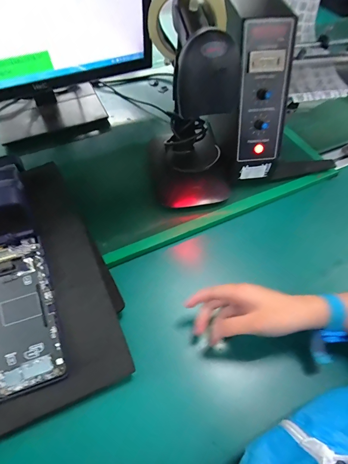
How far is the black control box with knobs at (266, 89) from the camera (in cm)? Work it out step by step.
Endpoints: (269, 17), (262, 178)
Real span ≈ 23.3 cm
Apparent span = √((269 − 262)² + (178 − 17)²) = 161 px
Focal length ≈ 290 px
Distance from the camera = focal length × real span ÷ apparent span = 290 × 23.3 ÷ 161 = 42.0 cm
